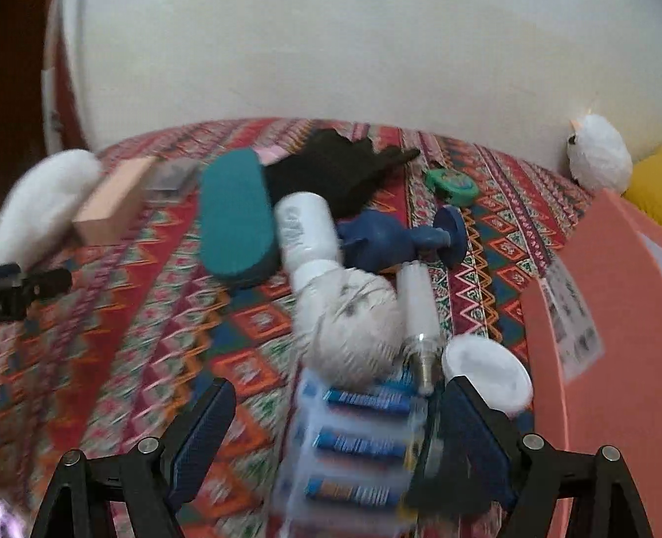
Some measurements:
need distance the black cloth at column 338, row 172 to the patterned bedspread at column 101, row 340
0.26 m
The black cloth at column 338, row 172 or the white round lid at column 488, row 372: which one is farther away from the camera?
the black cloth
Looking at this photo, what's the depth of the white bottle at column 306, row 232?
0.22 m
Distance from camera to the spot at pixel column 550, row 169 minus distance to the spot at pixel column 361, row 373: what is it?
0.35 m
How far apart, point to point, are the white round lid at column 488, row 372 and the white bottle at column 306, row 232?
0.16 m
